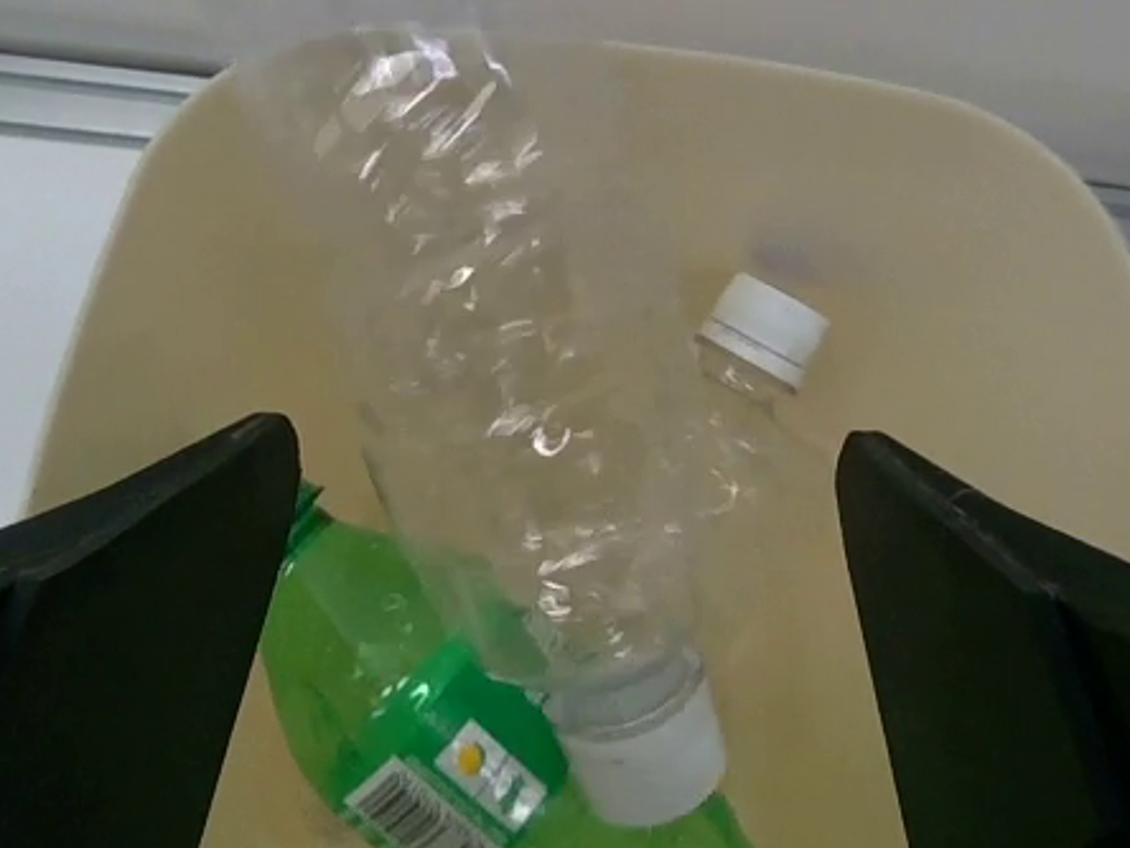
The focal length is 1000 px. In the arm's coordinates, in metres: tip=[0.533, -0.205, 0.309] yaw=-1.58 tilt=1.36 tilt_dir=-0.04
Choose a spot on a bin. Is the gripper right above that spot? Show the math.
Bin: pixel (988, 278)
Going straight down, the gripper lands at: (467, 695)
Gap right in the image ~ 0.104 m
Gap up in the image ~ 0.067 m
Image right, in the arm's axes = (cos(yaw), sin(yaw)) = (cos(-1.58), sin(-1.58)) = (-0.009, -1.000)
Image up, in the arm's axes = (-sin(yaw), cos(yaw)) = (1.000, -0.009)
Move = gap right * image right + gap up * image up = 0.104 * (-0.009, -1.000) + 0.067 * (1.000, -0.009) = (0.066, -0.105) m
New position = tip + move = (0.533, -0.205) + (0.066, -0.105) = (0.599, -0.310) m
Distance to move = sqrt(0.066**2 + (-0.105)**2) = 0.124 m
Lined up (within 0.02 m)? 0.124 >= 0.02, so no
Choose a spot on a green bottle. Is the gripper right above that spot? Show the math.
Green bottle: pixel (477, 760)
Going straight down, the gripper lands at: (467, 695)
Gap right in the image ~ -0.006 m
Gap up in the image ~ -0.038 m
Image right, in the arm's axes = (cos(yaw), sin(yaw)) = (cos(-1.58), sin(-1.58)) = (-0.009, -1.000)
Image up, in the arm's axes = (-sin(yaw), cos(yaw)) = (1.000, -0.009)
Move = gap right * image right + gap up * image up = -0.006 * (-0.009, -1.000) + (-0.038) * (1.000, -0.009) = (-0.038, 0.006) m
New position = tip + move = (0.533, -0.205) + (-0.038, 0.006) = (0.495, -0.199) m
Distance to move = sqrt((-0.038)**2 + 0.006**2) = 0.038 m
Lined up (within 0.02 m)? 0.038 >= 0.02, so no
